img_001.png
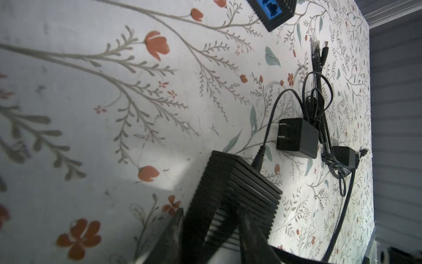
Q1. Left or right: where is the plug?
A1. Right

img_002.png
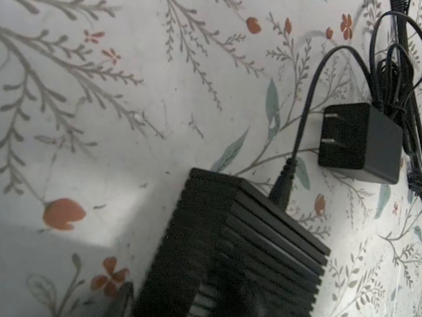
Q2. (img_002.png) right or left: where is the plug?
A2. Right

